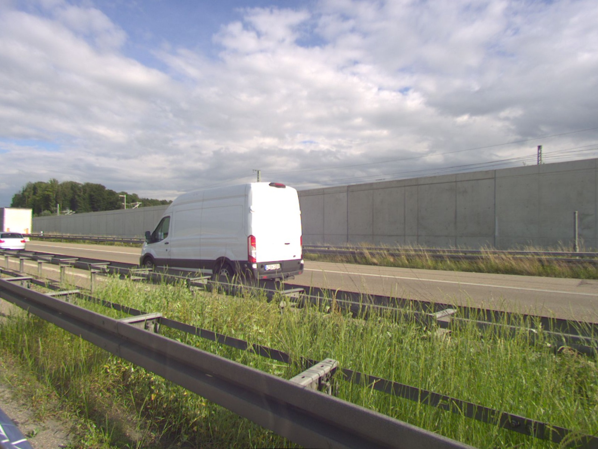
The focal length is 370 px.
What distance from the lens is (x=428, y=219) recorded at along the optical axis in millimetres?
24481

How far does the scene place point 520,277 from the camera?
572 inches

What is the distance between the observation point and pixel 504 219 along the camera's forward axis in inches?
859

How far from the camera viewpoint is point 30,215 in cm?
3894

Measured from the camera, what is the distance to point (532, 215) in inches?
825

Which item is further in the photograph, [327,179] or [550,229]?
[550,229]

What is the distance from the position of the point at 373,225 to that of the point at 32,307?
6.84 meters

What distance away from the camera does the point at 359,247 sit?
7.21 meters

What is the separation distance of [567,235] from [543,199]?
216 centimetres

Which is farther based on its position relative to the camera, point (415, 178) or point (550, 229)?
point (415, 178)

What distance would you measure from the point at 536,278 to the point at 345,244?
34.9ft

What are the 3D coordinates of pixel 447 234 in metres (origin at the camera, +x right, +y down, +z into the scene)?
(9.27, 0.61, 23.78)

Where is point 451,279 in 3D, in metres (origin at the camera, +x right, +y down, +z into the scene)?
(5.27, 1.85, 13.15)

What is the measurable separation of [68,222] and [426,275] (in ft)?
204

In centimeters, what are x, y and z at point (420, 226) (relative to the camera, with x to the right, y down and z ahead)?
(798, 15, 2486)

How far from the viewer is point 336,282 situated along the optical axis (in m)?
7.21

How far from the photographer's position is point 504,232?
71.5ft

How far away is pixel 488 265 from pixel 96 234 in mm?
53912

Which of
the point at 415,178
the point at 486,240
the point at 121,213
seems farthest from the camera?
the point at 121,213

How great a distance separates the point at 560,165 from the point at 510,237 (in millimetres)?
4392

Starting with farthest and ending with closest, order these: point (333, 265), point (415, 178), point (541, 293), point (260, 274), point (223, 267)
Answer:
point (415, 178) → point (541, 293) → point (223, 267) → point (260, 274) → point (333, 265)

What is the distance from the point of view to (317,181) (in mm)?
7687

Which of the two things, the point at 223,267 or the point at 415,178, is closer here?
the point at 223,267
